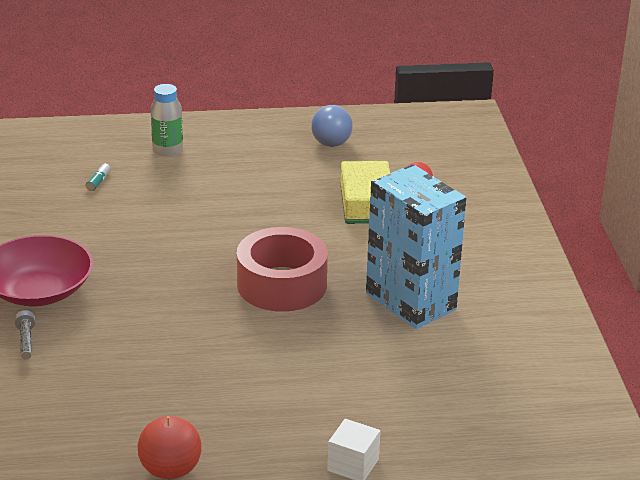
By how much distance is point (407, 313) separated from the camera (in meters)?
1.74

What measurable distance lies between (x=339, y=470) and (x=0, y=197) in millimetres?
678

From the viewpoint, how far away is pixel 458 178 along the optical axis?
202.0 cm

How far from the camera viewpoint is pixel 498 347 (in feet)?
5.62

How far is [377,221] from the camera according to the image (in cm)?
172.3

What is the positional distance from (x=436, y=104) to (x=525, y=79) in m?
2.04

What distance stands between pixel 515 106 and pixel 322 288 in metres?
2.37

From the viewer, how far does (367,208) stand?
190.8 cm

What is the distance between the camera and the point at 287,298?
175.0 centimetres

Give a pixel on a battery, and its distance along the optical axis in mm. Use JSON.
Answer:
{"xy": [98, 177], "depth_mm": 1978}

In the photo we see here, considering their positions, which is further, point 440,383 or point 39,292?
point 39,292

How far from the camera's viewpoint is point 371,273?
69.66 inches

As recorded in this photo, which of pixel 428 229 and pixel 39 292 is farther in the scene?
pixel 39 292

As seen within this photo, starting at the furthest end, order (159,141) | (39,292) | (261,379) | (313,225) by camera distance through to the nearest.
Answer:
(159,141)
(313,225)
(39,292)
(261,379)

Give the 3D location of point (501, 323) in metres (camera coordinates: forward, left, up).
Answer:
(1.750, -0.212, -0.097)

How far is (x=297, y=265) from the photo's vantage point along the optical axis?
1830 mm

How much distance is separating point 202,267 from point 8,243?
0.23 m

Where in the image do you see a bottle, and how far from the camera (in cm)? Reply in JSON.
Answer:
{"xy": [166, 121], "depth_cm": 202.2}

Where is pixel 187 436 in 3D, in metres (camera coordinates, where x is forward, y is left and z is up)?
(1.493, 0.132, -0.196)
